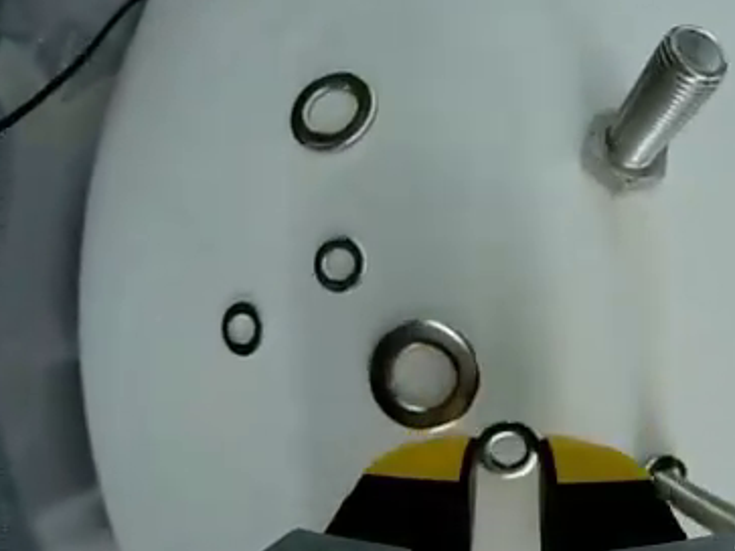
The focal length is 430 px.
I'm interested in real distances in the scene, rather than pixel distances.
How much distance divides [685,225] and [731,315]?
0.04 m

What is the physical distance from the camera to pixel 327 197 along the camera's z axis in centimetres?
15.4

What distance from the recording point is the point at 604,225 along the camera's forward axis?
12.9 cm

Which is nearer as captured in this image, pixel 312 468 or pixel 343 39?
pixel 312 468

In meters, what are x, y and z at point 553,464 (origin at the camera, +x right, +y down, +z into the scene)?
(0.039, 0.043, 0.083)

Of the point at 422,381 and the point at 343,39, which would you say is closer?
the point at 422,381

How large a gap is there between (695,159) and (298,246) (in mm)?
153

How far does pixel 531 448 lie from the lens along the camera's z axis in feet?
0.38

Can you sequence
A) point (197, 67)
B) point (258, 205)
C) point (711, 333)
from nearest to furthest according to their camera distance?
1. point (711, 333)
2. point (258, 205)
3. point (197, 67)

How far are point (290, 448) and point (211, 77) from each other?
16.2 cm

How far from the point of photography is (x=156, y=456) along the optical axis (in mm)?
157

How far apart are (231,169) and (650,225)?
0.16m

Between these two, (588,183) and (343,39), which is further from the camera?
(343,39)

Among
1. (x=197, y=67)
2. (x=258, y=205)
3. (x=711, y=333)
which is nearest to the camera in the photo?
(x=711, y=333)

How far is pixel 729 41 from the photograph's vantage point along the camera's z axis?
0.410 ft

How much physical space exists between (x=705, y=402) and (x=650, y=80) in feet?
0.36

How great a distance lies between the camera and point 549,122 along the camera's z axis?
139mm

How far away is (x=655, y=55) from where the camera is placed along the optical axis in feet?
0.26

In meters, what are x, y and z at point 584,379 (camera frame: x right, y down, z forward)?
(0.068, 0.035, 0.123)

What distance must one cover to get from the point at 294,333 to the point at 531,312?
0.265 ft

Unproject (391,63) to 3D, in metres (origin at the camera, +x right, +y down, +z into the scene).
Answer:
(0.006, -0.084, 0.159)

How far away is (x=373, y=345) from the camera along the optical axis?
0.14 m

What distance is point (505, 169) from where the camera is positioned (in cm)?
14.0
